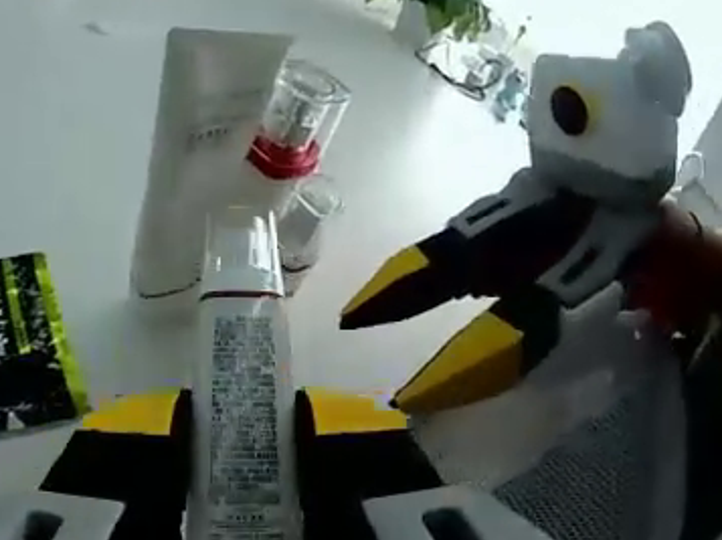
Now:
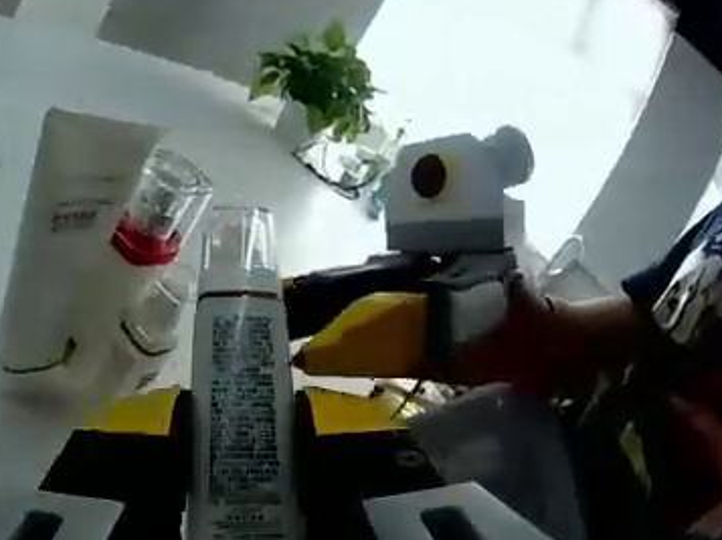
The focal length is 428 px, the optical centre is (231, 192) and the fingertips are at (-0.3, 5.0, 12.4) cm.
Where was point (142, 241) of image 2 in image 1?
[280, 154]
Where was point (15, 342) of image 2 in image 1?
[151, 268]
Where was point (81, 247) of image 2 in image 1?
[217, 166]
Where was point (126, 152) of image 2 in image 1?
[256, 65]
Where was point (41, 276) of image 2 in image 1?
[176, 199]
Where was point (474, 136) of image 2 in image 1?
[607, 58]
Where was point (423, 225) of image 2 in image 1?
[569, 157]
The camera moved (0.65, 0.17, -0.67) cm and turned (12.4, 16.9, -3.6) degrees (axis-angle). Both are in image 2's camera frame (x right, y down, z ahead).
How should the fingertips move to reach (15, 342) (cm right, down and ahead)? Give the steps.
In image 1: (151, 268)
Lens distortion: too large to triangulate
Depth by eye: about 19.3 cm
Right of the camera: about -11.3 cm
Down from the camera: about 7.8 cm
From the fingertips = (right, down, depth) - fingertips = (-11.3, 7.8, 19.3) - (-0.3, 5.0, 12.4) = (-11.0, 2.8, 6.9) cm
Between the fingers? no
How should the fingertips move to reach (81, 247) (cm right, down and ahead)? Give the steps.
In image 1: (217, 166)
Lens distortion: small
Corrected for the turn = (217, 166) rotated by (-12.4, -16.9, 3.6) degrees = (83, 256)
Shift in y = 256 - 247 = 9 px, too small to triangulate
Depth by eye: about 18.5 cm
Right of the camera: about -6.8 cm
Down from the camera: about 2.5 cm
From the fingertips = (right, down, depth) - fingertips = (-6.8, 2.5, 18.5) - (-0.3, 5.0, 12.4) = (-6.5, -2.5, 6.1) cm
Between the fingers? no
